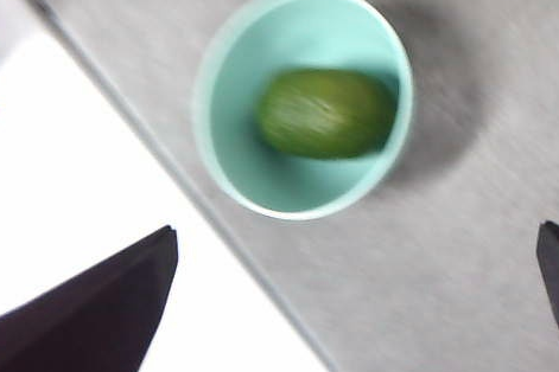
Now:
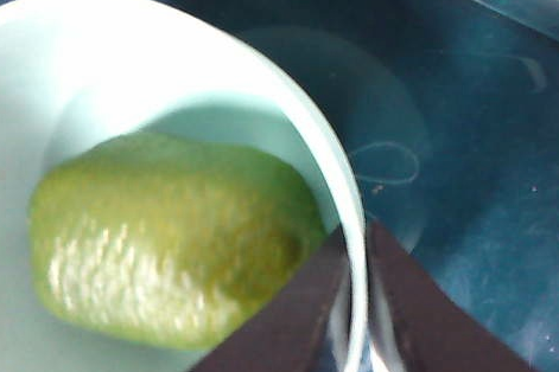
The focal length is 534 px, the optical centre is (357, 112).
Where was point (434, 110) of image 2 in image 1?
out of view
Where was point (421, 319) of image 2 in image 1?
on the gripper
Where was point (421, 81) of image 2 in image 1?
out of view
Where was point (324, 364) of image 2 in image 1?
on the gripper
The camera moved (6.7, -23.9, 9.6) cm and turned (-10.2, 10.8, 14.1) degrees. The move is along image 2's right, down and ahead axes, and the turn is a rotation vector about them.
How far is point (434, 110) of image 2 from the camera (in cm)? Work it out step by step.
Match in image 1: out of view, so can't triangulate
Depth: about 15.3 cm
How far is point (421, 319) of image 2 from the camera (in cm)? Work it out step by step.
Match in image 1: it moves with the camera, so can't triangulate
Depth: about 8.1 cm
